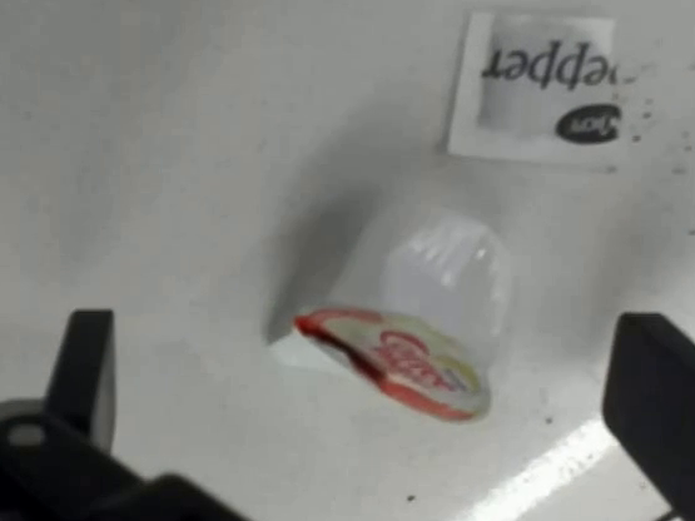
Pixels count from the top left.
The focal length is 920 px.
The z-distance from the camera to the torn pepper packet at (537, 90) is 17 cm.
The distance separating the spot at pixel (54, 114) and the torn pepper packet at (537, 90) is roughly 9 cm.
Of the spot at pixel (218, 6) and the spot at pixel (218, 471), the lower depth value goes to the spot at pixel (218, 6).
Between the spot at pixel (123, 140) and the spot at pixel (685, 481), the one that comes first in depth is the spot at pixel (685, 481).
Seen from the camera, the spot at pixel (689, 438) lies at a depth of 15 cm.
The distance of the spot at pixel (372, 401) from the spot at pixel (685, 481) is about 6 cm.
